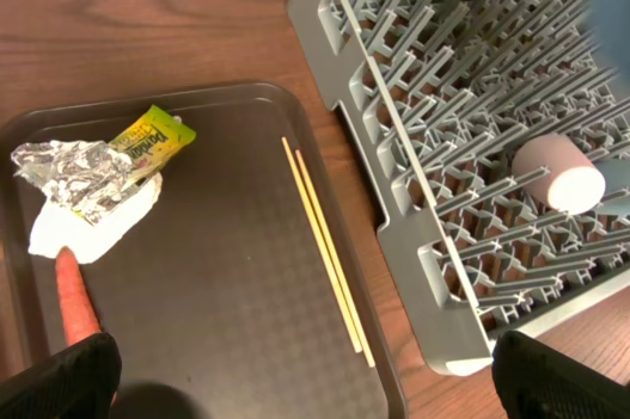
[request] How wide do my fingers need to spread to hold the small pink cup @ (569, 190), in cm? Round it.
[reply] 7 cm
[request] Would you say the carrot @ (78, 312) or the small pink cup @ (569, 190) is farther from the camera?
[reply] the small pink cup
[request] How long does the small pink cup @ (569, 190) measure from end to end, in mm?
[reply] 106 mm
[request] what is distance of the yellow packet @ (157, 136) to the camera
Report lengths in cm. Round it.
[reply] 37 cm
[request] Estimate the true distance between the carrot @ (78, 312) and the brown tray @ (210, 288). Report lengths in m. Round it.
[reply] 0.11 m
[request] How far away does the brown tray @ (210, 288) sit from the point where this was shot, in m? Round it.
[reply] 0.37 m
